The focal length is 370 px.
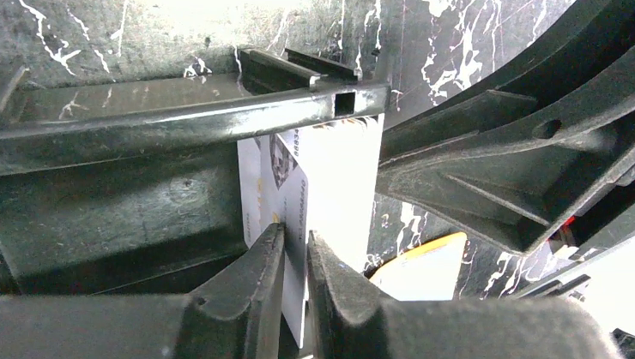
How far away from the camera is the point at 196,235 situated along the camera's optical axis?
0.19m

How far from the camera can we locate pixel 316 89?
0.11 meters

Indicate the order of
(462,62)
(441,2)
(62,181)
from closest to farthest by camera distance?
(62,181) < (441,2) < (462,62)

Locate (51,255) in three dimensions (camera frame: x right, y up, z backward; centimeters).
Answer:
(-11.9, -3.4, -15.8)

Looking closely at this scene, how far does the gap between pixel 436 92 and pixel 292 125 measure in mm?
153

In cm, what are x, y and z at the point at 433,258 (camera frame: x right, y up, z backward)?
(9.5, -6.5, -30.6)

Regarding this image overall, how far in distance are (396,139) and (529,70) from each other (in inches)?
2.52

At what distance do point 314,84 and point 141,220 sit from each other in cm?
11.1

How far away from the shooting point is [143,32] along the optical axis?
0.465ft

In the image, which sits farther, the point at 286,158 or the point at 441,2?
the point at 441,2

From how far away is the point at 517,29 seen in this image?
0.25m

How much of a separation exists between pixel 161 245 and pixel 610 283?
723 mm

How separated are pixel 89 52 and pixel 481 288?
1.312 feet

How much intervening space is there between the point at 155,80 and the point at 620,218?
0.613 ft

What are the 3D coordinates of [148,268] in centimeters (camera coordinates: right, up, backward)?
(-8.7, -4.6, -18.4)

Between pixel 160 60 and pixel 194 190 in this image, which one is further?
pixel 194 190

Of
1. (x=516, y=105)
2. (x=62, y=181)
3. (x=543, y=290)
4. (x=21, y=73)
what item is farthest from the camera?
(x=543, y=290)

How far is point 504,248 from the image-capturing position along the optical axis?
170 millimetres

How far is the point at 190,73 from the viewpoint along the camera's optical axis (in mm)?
157

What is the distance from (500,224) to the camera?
175mm

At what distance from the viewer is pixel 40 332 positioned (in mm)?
30

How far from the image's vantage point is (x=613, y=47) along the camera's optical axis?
0.492ft

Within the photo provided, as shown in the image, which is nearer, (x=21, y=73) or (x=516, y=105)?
(x=21, y=73)
